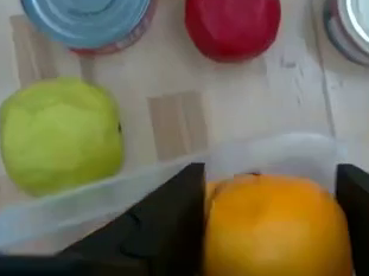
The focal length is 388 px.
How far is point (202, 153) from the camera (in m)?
0.285
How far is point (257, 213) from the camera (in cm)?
8.7
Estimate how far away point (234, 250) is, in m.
0.084
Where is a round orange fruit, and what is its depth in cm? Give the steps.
Position in the image: (274, 247)
Opposite edges: (203, 250), (350, 250)
Span in the image = 350 - 203 = 147 px
Real span ≈ 3.4 cm
Distance = focal length × real span / span in the image = 388 × 3.4 / 147 = 9.0 cm
